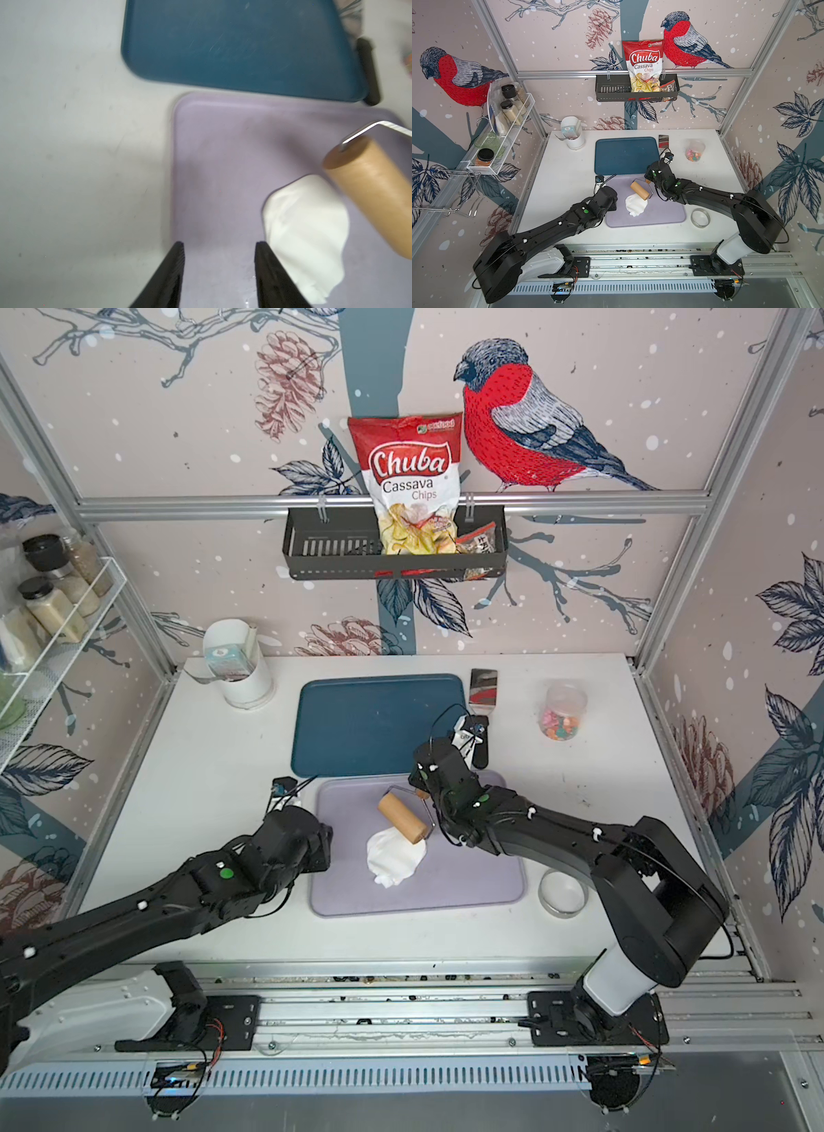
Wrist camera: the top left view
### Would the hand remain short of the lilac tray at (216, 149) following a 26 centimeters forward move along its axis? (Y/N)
N

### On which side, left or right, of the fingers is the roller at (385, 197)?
right

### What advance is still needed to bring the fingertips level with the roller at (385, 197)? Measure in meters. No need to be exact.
0.04

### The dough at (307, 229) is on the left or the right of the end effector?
right

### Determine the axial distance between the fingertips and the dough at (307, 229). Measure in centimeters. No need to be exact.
8

